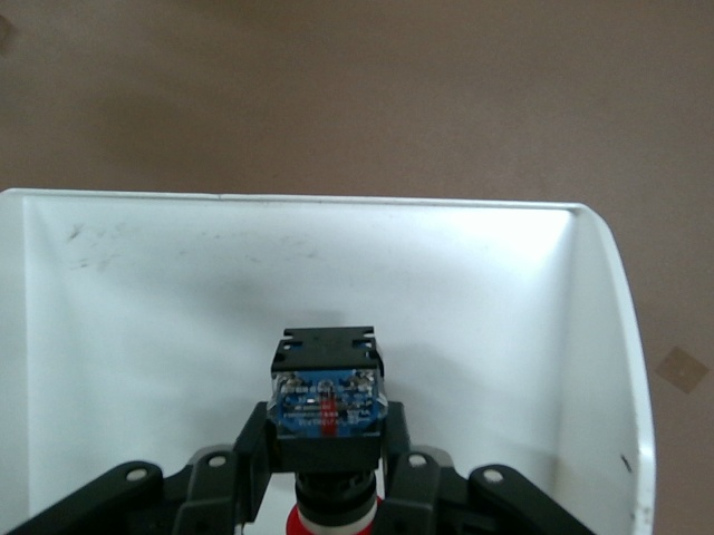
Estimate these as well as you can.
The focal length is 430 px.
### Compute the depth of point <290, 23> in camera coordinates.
Roughly 0.312 m.

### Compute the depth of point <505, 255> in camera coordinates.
Roughly 0.182 m.

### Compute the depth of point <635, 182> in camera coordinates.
Roughly 0.299 m.

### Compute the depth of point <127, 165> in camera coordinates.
Roughly 0.336 m.

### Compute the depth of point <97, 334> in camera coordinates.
Roughly 0.212 m.

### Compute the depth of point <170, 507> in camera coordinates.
Roughly 0.106 m.

